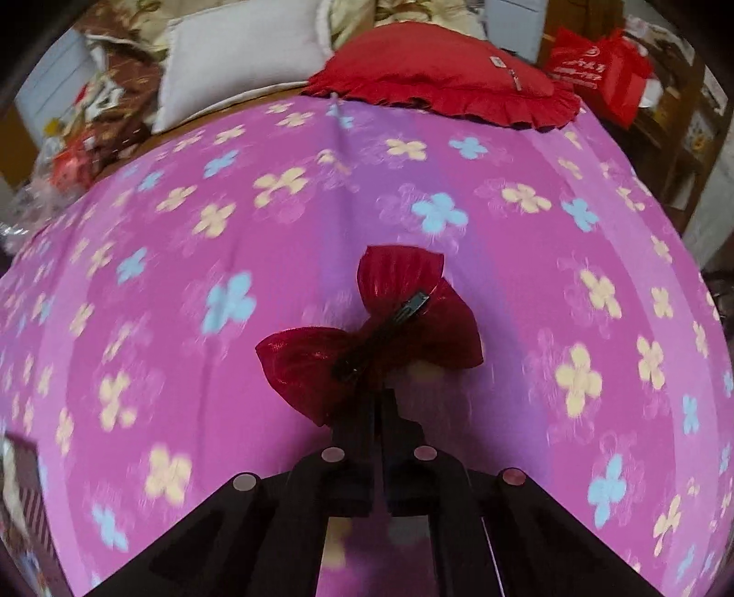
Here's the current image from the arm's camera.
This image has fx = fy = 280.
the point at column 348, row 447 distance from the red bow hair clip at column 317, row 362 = 54mm.
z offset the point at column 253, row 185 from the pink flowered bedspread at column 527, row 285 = 47mm.
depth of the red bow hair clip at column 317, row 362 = 128mm.
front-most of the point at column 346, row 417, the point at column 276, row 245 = The point at column 346, row 417.
